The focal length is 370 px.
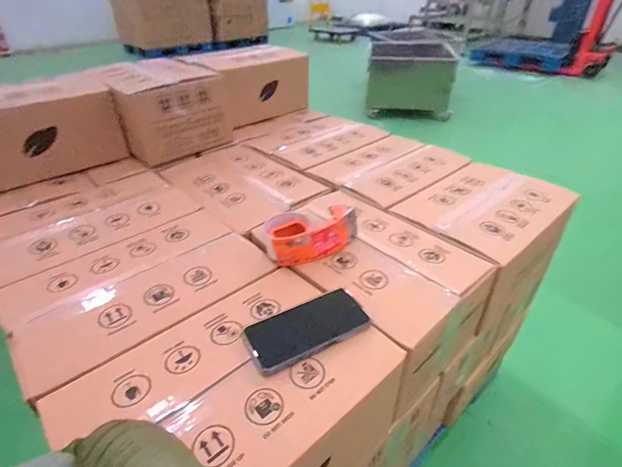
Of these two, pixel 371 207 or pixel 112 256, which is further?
pixel 371 207

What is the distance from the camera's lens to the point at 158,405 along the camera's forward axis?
0.417 metres

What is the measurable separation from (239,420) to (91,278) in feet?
1.184

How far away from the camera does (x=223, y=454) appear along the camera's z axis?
379mm

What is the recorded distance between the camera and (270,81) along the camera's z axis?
3.906 ft

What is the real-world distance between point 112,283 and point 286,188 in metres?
0.400

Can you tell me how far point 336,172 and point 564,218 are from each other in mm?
502

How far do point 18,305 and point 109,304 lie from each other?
0.432 feet

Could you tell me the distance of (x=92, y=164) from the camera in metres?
1.010

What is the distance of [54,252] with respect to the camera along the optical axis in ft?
2.148

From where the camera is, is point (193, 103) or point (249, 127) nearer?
point (193, 103)

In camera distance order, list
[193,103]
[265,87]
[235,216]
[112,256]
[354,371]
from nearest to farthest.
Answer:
[354,371] < [112,256] < [235,216] < [193,103] < [265,87]

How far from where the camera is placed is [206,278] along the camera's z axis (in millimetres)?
598

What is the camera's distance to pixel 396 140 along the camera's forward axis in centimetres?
107.4

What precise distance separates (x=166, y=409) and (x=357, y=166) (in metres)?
0.699

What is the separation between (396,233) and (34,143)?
2.733 feet

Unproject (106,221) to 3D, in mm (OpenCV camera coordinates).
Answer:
(-407, -23, 737)

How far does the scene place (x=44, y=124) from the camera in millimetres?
880

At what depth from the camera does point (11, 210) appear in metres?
0.784

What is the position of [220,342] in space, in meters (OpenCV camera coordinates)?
(-0.120, 0.145, 0.492)

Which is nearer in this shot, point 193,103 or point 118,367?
point 118,367

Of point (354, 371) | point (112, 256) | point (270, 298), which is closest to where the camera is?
point (354, 371)

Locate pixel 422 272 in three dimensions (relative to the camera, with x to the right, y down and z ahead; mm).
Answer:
(178, 62, 591)
